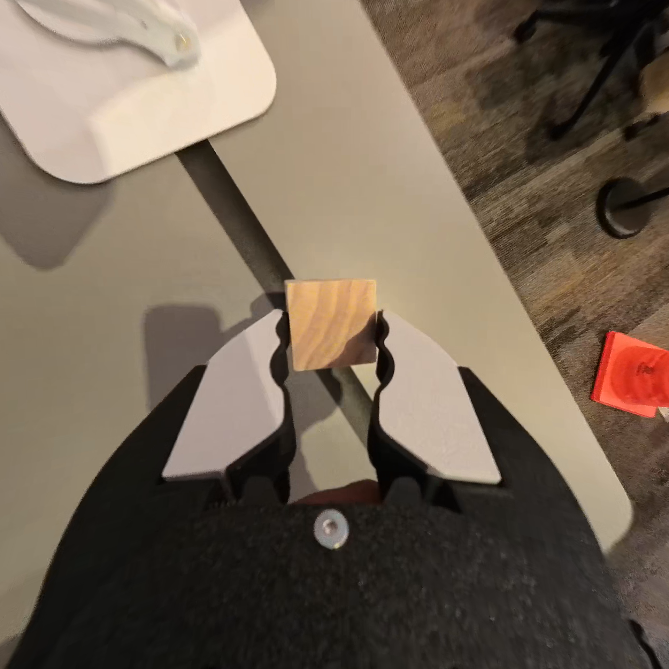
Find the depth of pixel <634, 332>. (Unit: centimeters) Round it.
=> Roughly 118 centimeters from the viewpoint.
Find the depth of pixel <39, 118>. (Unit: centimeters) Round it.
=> Roughly 17 centimeters from the viewpoint.
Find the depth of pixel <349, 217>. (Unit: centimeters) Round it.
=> Roughly 22 centimeters from the viewpoint.
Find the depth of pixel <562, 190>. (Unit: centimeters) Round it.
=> Roughly 112 centimeters from the viewpoint.
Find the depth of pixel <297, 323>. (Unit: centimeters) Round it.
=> Roughly 12 centimeters from the viewpoint.
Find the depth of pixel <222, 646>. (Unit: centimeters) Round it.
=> Roughly 4 centimeters from the viewpoint.
